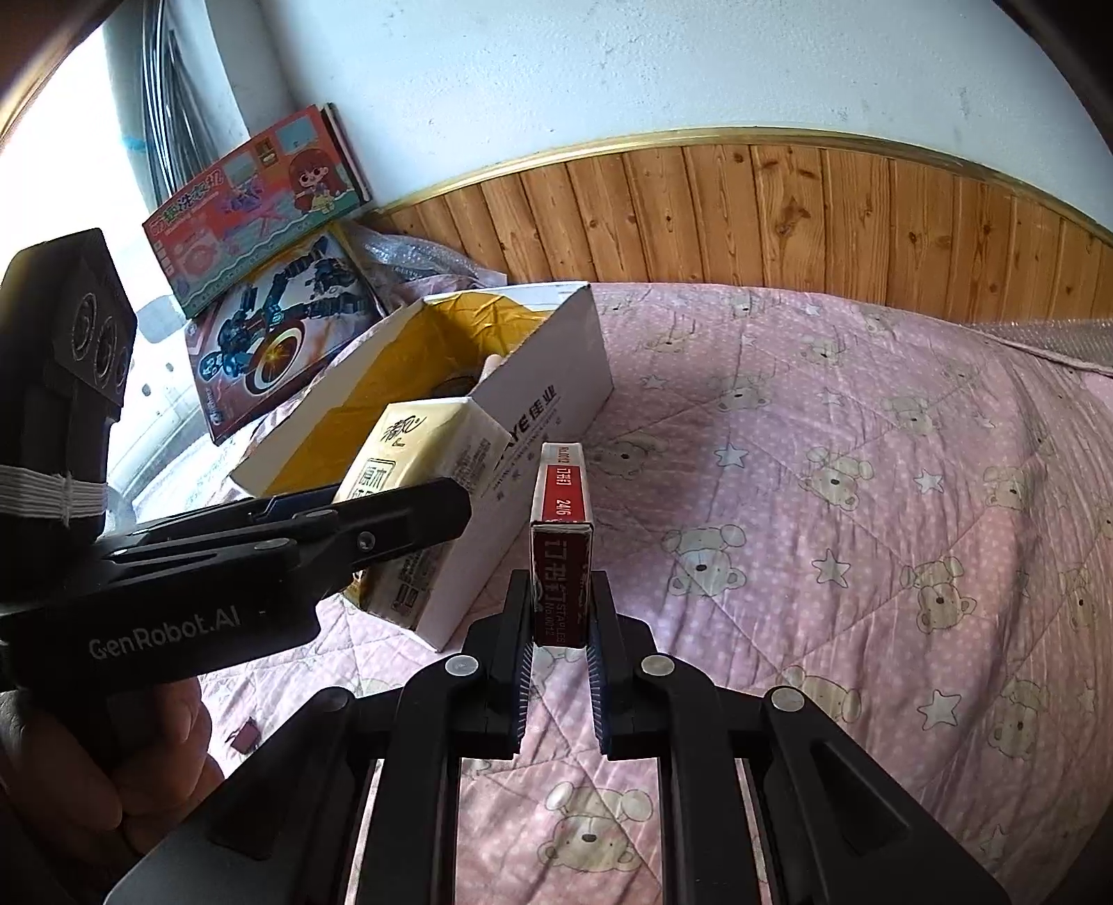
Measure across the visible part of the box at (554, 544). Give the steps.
Actual size ≈ 1.4 cm
Opposite edges: (530, 543), (590, 546)
Apparent size = √((590 - 530)² + (546 - 543)²) = 60 px
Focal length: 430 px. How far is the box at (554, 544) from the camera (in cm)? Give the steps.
Depth = focal length · actual size / apparent size = 430 · 1.4 / 60 = 10.0 cm
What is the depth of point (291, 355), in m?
0.683
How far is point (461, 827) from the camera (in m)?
0.181
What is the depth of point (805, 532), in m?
0.258
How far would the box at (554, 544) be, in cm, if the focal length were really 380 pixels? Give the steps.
Depth = focal length · actual size / apparent size = 380 · 1.4 / 60 = 8.9 cm
